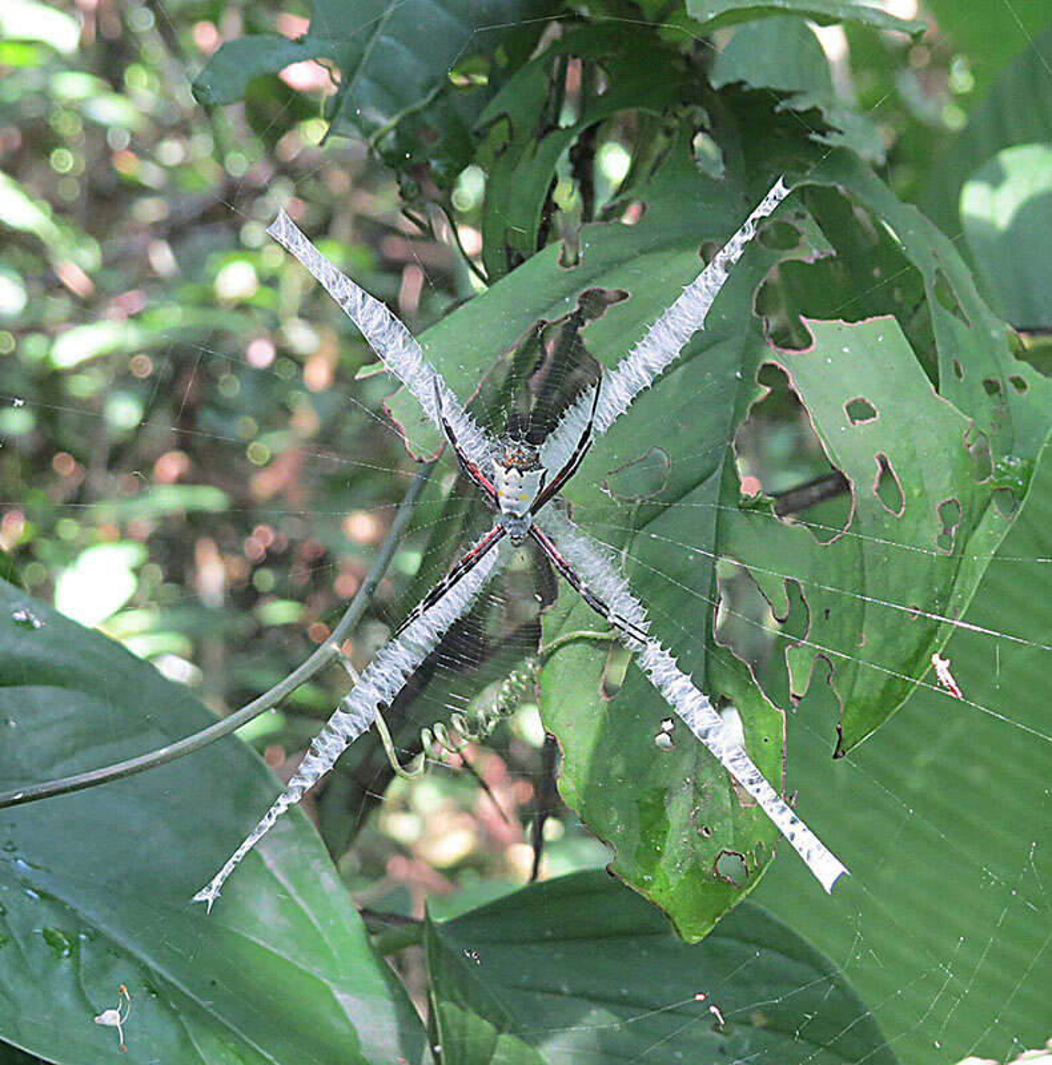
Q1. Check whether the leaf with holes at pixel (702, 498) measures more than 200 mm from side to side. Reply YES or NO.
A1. NO

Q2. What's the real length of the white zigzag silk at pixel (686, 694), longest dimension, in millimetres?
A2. 71

